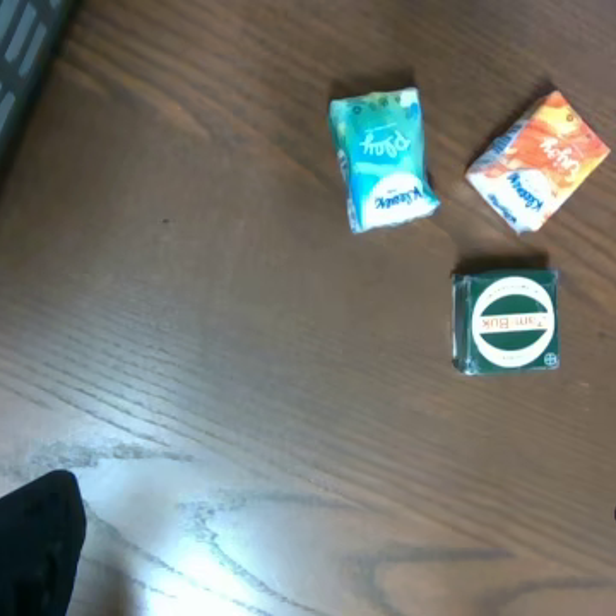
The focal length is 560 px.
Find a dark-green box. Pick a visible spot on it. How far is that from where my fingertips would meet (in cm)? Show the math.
Where the fingertips would meet: pixel (341, 505), depth ≈ 9.5 cm
Dark-green box: pixel (503, 300), depth ≈ 34.1 cm
Forward = object depth - fingertip depth = 34.1 - 9.5 = 24.6 cm
Right of the fingertips ≈ 9.7 cm
Down from the fingertips ≈ -3.9 cm
Distance = √(forward² + right² + down²) = √(24.6² + 9.7² + (-3.9)²) = 26.7 cm
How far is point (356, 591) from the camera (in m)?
0.363
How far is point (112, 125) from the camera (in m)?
0.318
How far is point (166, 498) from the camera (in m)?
0.337
